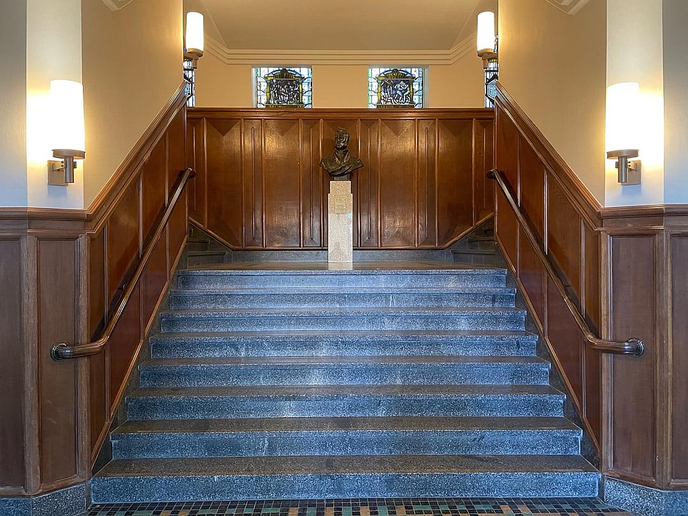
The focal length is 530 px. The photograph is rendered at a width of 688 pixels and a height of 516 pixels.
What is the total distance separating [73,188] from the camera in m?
2.66

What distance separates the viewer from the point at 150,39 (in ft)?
12.2

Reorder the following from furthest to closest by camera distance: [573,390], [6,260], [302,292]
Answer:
[302,292]
[573,390]
[6,260]

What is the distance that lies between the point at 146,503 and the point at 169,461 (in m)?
0.24

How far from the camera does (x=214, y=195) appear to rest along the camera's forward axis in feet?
21.7

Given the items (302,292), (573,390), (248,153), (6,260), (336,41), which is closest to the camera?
(6,260)

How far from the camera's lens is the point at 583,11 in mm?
3088

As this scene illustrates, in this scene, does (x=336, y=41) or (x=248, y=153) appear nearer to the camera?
(x=248, y=153)

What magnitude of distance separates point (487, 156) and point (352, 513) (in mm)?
5191

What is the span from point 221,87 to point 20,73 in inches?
258

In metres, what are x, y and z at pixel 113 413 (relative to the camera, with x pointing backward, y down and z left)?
(-2.97, 0.88, 1.30)

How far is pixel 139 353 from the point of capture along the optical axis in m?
3.39

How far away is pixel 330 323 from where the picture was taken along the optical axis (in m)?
3.85

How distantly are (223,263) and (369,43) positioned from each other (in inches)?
184

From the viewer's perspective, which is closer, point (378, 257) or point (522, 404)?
point (522, 404)

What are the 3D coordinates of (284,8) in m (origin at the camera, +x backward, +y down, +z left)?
(-7.34, -3.48, 0.83)

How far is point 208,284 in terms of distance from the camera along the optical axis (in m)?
4.31

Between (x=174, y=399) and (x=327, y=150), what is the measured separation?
4263 mm

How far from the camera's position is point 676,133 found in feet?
8.47

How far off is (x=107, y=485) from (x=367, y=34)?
740 cm

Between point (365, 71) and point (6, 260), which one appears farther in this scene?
point (365, 71)

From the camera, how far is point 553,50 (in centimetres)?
350

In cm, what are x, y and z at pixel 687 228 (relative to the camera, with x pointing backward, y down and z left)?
(-254, -14, -166)
